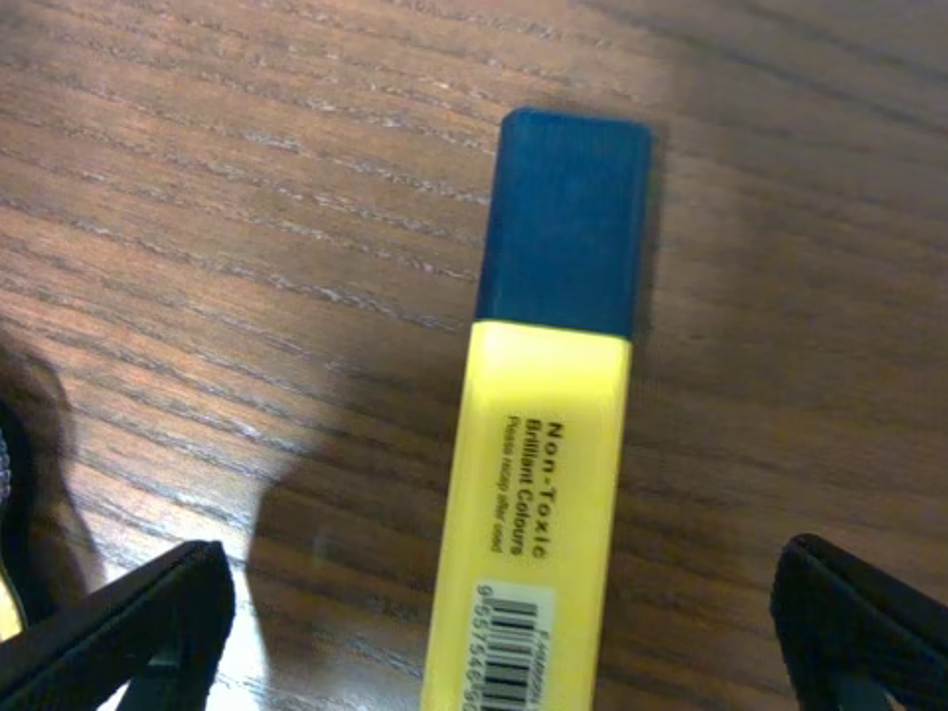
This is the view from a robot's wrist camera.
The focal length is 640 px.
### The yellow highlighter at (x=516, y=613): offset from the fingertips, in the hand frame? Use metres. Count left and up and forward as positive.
[-0.003, -0.002, -0.003]

